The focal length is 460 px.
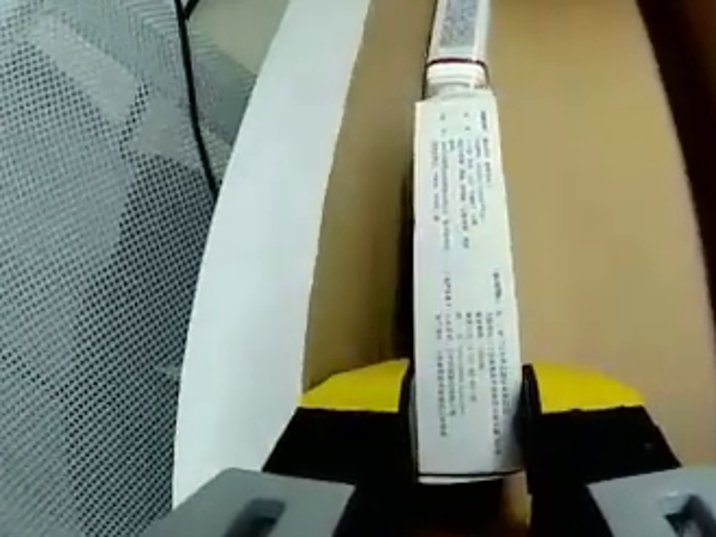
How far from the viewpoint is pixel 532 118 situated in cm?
19.6

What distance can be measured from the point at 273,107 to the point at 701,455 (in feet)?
0.905

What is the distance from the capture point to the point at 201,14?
1.671 m

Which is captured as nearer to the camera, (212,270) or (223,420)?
(223,420)

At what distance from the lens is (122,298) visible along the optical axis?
0.243 m

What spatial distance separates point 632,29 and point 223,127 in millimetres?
256

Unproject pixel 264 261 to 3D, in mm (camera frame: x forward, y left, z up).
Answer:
(223, 46, 2)

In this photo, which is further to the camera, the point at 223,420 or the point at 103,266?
the point at 103,266

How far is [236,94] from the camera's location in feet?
0.911

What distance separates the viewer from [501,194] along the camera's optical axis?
0.417ft

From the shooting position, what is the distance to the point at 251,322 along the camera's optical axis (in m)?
0.215

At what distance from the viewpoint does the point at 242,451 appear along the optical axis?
19.6cm

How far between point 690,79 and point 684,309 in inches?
4.62

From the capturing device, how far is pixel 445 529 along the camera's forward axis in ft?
0.478

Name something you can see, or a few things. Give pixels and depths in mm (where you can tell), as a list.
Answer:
- grey mesh chair (9, 303)
- long white soft tube (460, 20): 194 mm

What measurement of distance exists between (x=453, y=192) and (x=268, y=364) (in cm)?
12.2

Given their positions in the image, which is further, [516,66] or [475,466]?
[516,66]

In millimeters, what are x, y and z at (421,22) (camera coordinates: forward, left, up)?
(191, -26, 114)
